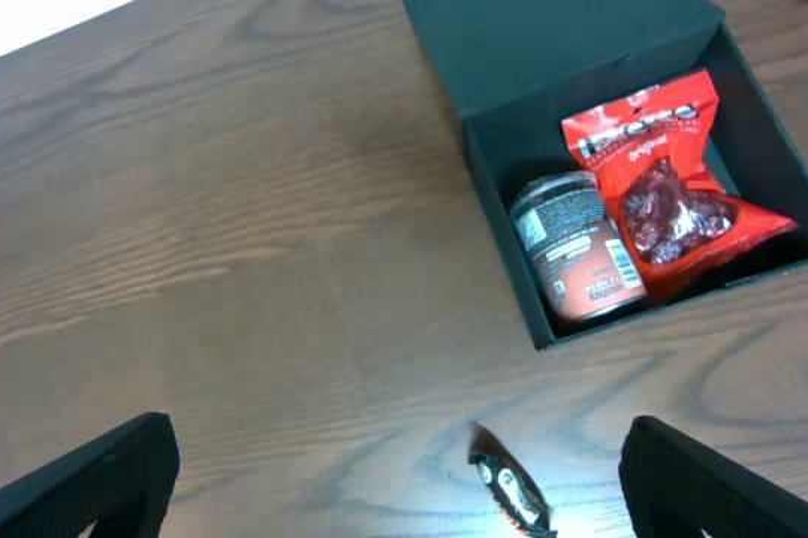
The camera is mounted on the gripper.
From the fingertips, the distance to the box located at (537,59) comes to 36 cm.
